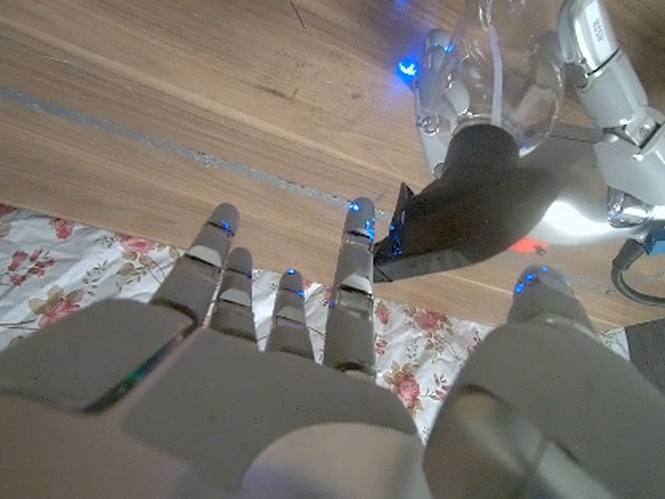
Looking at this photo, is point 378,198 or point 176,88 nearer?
point 176,88

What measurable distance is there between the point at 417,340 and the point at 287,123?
0.506 metres

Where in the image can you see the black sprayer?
[464,211]

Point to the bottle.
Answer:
[511,43]

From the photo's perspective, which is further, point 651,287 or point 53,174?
point 651,287

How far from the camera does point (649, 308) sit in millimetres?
673

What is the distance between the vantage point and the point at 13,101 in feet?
1.213

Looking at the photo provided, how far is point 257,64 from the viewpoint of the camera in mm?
312

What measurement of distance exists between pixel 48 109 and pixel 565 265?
696 mm

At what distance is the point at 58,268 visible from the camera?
0.547 meters

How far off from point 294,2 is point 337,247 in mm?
345

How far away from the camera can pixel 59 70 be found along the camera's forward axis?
334mm

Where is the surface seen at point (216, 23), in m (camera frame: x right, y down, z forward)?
(-0.089, -0.159, 0.285)

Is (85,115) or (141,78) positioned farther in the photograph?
(85,115)

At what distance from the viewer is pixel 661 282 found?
0.579 metres

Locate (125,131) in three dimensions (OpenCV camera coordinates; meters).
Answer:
(-0.221, -0.115, 0.393)

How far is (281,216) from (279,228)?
34 millimetres

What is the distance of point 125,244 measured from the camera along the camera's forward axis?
23.32 inches

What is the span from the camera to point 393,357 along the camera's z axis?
26.65 inches
